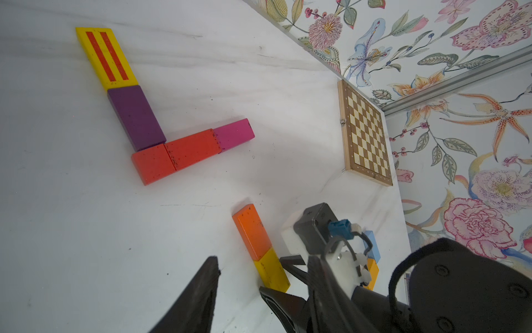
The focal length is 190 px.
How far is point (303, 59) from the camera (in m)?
0.429
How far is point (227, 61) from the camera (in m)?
0.290
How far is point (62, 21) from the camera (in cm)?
17.5
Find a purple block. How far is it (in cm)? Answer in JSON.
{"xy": [128, 100], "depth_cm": 18.3}
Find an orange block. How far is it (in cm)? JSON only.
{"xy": [246, 219], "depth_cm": 23.3}
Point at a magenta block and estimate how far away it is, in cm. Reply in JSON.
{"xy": [235, 133], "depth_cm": 25.1}
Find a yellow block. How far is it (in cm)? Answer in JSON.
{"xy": [98, 42], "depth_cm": 17.8}
